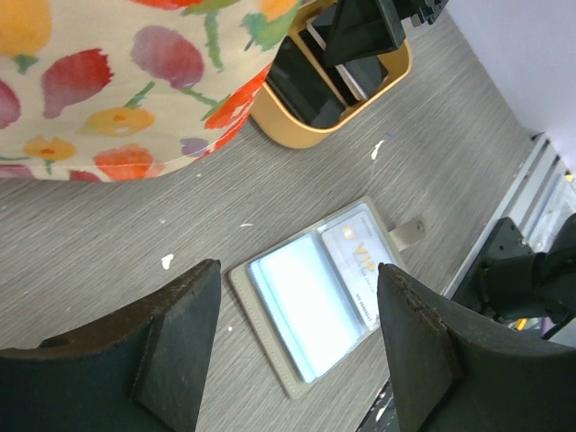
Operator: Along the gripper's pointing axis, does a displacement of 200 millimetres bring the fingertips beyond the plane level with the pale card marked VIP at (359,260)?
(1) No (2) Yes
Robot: (2)
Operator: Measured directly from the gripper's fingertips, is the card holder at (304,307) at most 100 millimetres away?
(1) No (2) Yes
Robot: (1)
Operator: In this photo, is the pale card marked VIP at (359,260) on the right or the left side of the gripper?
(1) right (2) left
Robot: (1)
